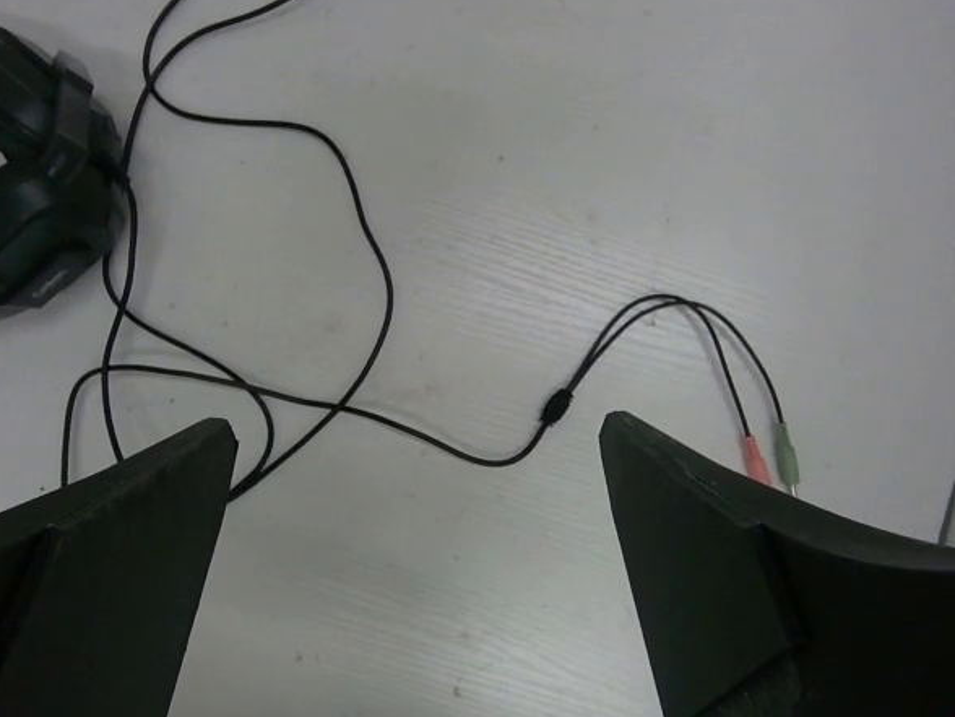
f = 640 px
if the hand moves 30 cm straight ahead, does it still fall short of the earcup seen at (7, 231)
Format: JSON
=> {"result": false}
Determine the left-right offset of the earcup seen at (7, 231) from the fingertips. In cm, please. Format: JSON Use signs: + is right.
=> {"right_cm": -19.6}
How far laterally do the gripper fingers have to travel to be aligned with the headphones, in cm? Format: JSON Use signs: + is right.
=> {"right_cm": -18.1}
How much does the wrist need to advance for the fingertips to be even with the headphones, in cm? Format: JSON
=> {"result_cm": 16.0}
